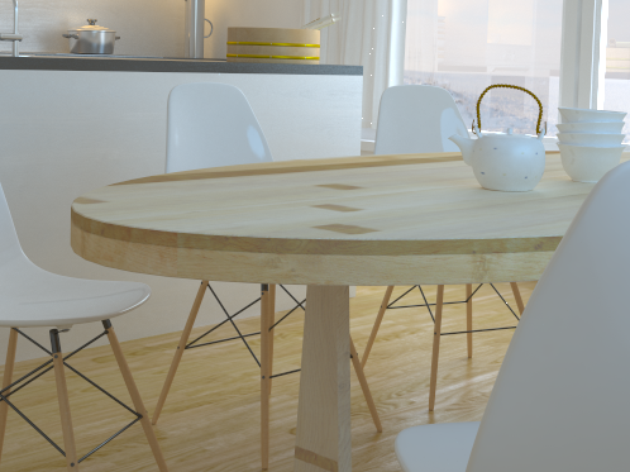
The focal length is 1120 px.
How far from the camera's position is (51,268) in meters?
3.63

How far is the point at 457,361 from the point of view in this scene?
3.71 meters

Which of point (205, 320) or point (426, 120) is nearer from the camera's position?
point (426, 120)

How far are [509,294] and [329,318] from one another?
2871 mm

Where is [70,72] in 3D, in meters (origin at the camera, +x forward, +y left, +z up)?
(3.57, 0.78, 0.52)

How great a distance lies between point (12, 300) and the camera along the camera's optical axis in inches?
94.7

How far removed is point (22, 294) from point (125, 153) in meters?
1.38

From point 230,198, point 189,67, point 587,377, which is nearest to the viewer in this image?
point 587,377

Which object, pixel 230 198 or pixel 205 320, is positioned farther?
pixel 205 320

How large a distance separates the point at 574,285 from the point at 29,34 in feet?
17.8

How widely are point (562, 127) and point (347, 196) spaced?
0.61m

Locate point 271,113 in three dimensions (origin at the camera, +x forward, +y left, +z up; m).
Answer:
(4.19, 0.16, 0.46)

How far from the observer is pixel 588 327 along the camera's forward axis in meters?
1.13

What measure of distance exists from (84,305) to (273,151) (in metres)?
1.95

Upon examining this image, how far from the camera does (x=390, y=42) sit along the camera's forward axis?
18.5ft

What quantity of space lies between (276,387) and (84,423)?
600mm

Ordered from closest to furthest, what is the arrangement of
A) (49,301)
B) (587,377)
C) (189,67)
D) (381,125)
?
(587,377)
(49,301)
(381,125)
(189,67)

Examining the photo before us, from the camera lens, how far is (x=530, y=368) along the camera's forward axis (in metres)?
1.15

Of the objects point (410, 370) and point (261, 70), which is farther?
point (261, 70)

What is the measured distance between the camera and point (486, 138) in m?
2.20

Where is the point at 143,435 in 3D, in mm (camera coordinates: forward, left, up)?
(2949, 435, -506)

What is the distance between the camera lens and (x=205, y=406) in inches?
126

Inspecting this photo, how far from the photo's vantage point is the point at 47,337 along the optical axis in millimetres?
3661
